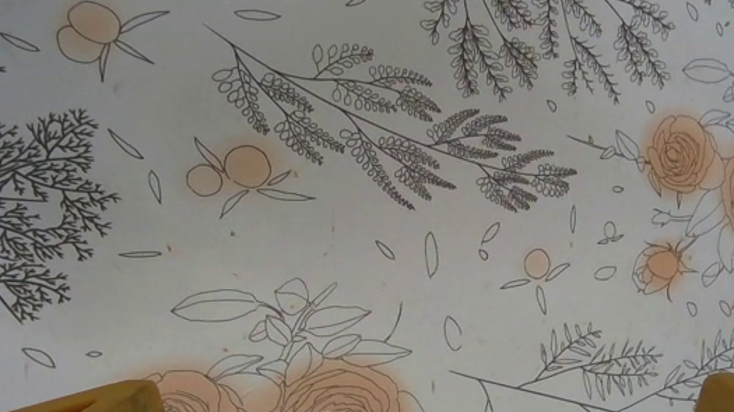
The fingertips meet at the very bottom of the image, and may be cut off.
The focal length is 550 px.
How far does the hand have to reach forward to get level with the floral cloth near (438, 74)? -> 8.7 centimeters in the pointing direction.
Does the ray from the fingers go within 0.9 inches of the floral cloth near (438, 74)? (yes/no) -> No
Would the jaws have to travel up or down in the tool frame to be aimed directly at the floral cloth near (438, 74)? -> Move the gripper up.
